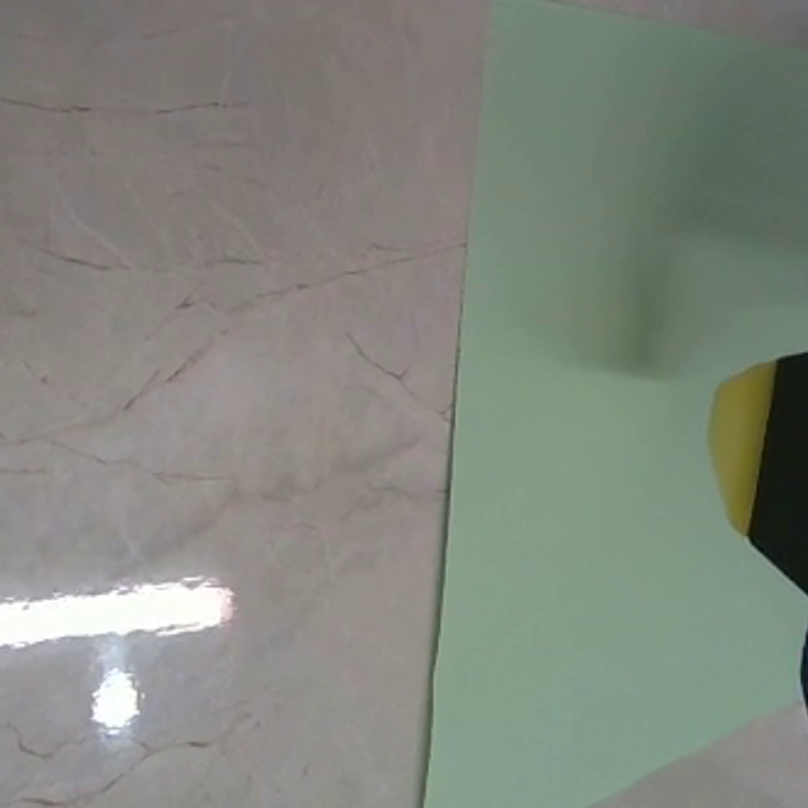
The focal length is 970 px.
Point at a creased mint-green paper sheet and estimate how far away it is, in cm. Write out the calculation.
Position in the image: (706, 204)
Edges: (650, 768), (719, 37)
Apparent size = √((719 − 650)² + (768 − 37)²) = 734 px
True size ≈ 19.4 cm
Depth = focal length × true size / apparent size = 970 × 19.4 / 734 = 25.6 cm
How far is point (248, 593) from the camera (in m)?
0.174
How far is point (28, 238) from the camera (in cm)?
14.2
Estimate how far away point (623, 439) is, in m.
0.231
